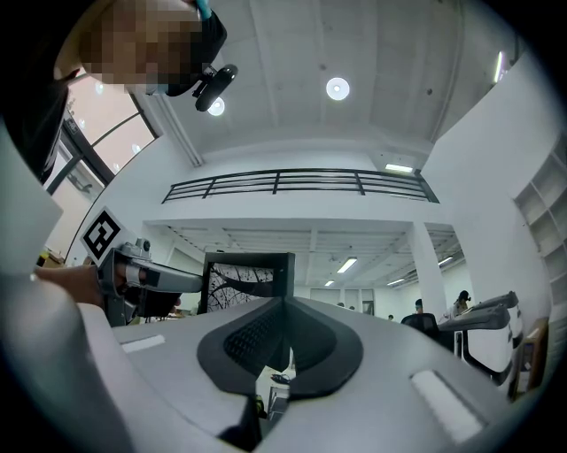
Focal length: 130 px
Q1. How far does the camera sit from point (382,172) in meters?
A1. ~2.29 m

Q2. I need to know if point (351,198) is closer than 4 m to the camera. Write 1 for yes and 0 for no.
A2. 1

Q3. Please compute the straight-line distance between point (382,172) and point (351,198). In meters, please.
A3. ~1.36 m

Q4. Is point (178,252) less than 8.2 m from the camera? Write 1 for yes and 0 for no.
A4. 1

Q5. For point (207,163) and point (164,195), how much farther from the camera is the first in meters?
A5. ~0.77 m

Q6. How distant is point (164,195) from point (392,127) in meters?
A6. ~7.01 m

Q7. Give the depth of point (305,234) relative to the camera. In meters, please.
A7. ~2.55 m

Q8. i need the depth for point (392,127)
In meters, please.
A8. ~2.91 m

